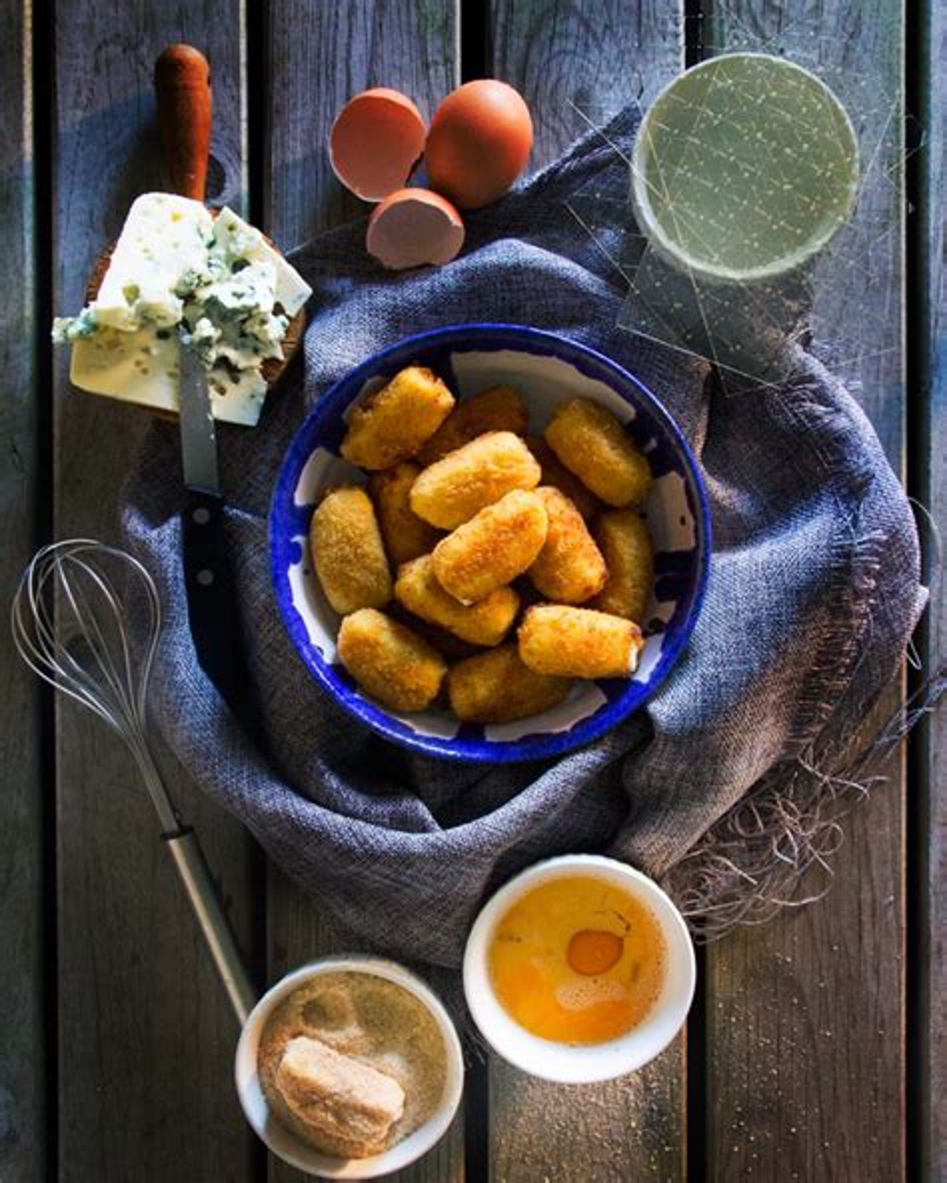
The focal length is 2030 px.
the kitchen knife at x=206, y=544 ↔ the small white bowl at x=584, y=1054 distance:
268 mm
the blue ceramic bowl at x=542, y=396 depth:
873 mm
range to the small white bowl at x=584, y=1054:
849 mm
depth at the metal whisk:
891 mm
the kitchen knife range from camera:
870 mm
